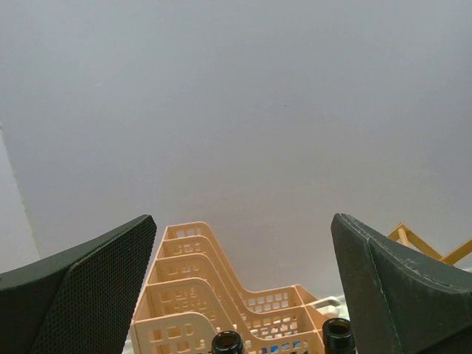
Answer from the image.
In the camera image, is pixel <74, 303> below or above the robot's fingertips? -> Pixel <74, 303> appears below the robot's fingertips in the camera image.
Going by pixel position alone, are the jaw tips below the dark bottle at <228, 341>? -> No.
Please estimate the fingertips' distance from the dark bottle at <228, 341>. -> The Euclidean distance from the gripper fingertips to the dark bottle at <228, 341> is 7.1 in.
